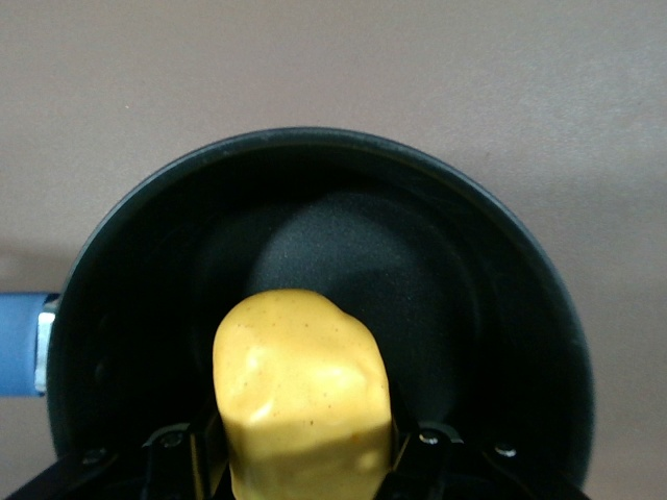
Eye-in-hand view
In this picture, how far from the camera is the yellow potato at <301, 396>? 122 mm.
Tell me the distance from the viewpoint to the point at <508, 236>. 108 mm.
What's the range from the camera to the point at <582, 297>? 193 mm.
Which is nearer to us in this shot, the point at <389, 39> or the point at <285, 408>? The point at <285, 408>.
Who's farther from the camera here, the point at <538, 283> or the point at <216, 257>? The point at <216, 257>.
